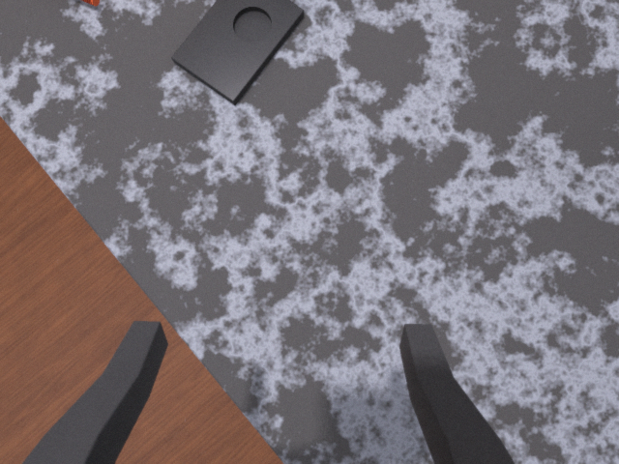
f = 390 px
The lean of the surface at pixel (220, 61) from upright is 90°.
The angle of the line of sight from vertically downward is 6°.
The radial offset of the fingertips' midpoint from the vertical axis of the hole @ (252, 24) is 23.0cm.
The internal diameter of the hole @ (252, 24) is 3.2cm.
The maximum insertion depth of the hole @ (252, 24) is 0.5cm.
